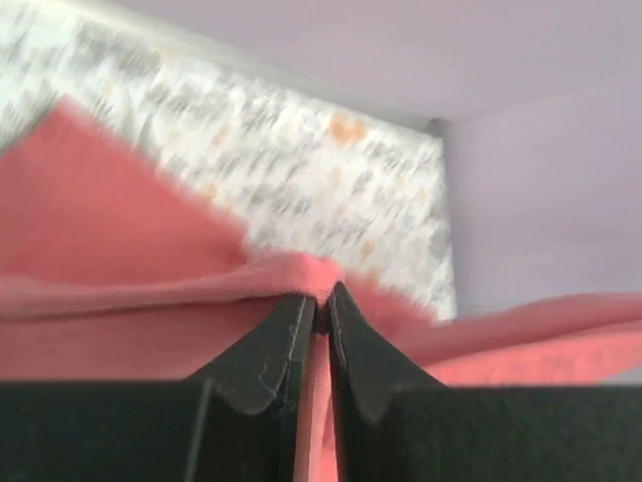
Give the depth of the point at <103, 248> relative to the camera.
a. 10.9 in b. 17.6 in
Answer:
b.
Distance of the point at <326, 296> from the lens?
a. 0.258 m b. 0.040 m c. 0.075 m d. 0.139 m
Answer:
d.
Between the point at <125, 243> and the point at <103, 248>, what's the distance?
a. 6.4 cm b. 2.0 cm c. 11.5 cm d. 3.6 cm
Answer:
b.
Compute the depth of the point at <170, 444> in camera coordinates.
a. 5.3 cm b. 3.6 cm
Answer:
b.
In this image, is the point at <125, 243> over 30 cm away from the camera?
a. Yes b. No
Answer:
a.
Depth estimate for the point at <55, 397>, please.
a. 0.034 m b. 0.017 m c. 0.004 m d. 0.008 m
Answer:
a.
